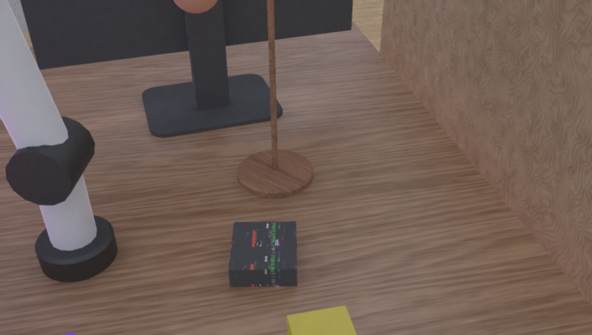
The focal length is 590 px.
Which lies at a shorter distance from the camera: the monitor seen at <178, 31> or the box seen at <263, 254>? The box
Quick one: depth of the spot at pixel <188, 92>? 40.6 inches
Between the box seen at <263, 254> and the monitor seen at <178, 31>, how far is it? 16.9 inches
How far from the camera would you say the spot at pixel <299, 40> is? 49.3 inches
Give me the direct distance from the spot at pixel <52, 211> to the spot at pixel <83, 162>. 2.5 inches
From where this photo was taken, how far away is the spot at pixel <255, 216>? 30.0 inches
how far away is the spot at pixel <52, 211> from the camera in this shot 24.6 inches
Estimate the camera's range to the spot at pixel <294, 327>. 21.2 inches
